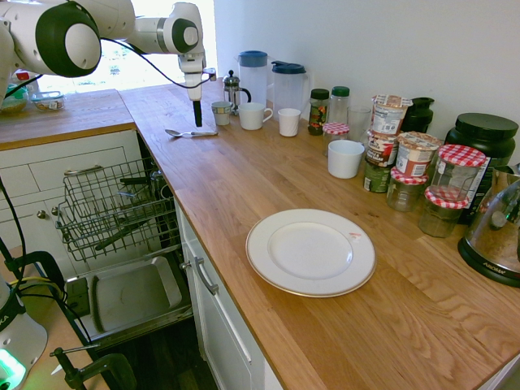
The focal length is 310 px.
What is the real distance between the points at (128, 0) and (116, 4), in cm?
4.3
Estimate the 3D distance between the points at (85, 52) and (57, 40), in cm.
4.1
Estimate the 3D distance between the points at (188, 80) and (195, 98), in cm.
5.5
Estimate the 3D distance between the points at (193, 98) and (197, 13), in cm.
23.5
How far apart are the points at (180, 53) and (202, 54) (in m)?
0.10
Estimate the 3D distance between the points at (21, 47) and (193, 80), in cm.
47.6
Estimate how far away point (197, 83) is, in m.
0.92
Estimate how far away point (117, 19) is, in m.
0.62
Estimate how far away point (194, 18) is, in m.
0.88
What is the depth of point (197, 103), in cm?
98.0
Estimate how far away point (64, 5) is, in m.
0.49
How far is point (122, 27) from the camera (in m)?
0.63
